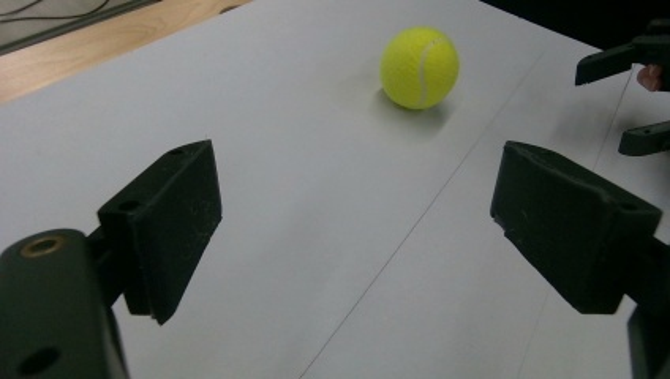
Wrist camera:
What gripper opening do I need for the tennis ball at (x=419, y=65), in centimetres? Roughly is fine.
6 centimetres wide.
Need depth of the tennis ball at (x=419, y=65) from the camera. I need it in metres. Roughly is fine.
I'd estimate 0.27 metres.
